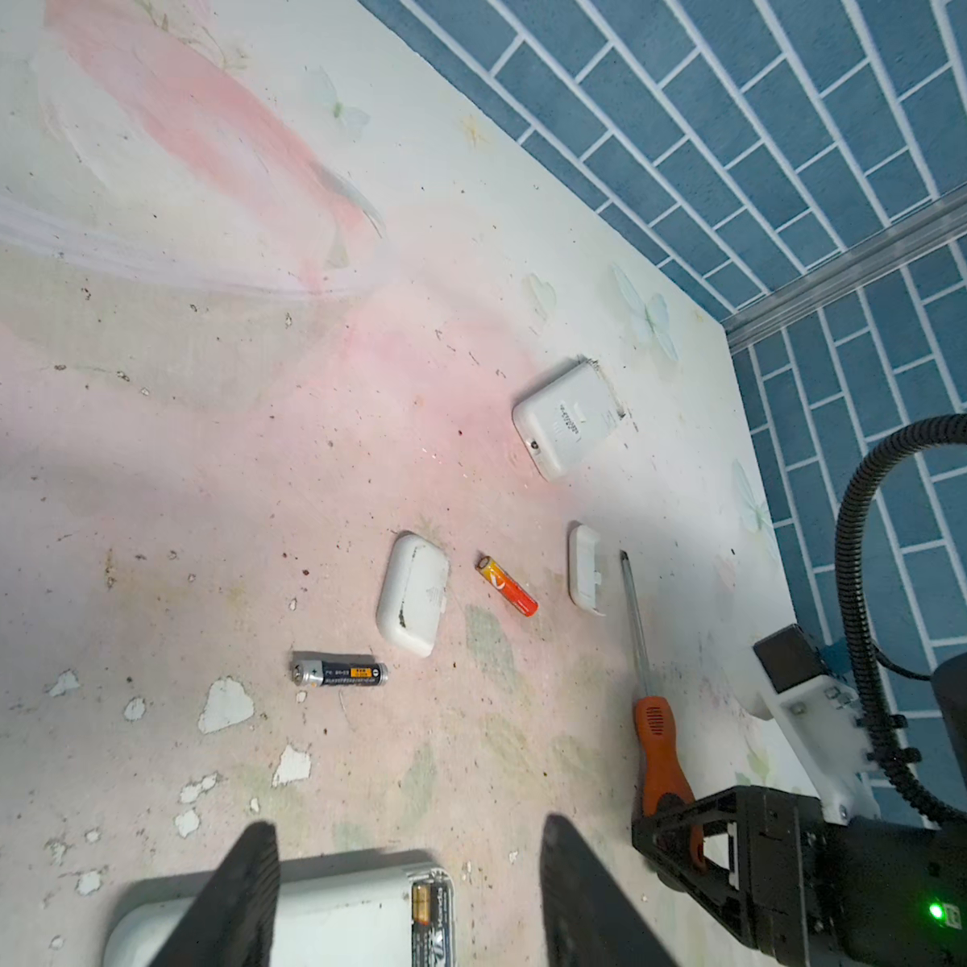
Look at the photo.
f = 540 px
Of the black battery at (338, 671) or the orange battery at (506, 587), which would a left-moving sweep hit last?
the black battery
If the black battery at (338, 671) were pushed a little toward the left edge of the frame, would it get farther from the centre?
yes
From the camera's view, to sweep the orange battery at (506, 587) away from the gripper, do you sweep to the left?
no
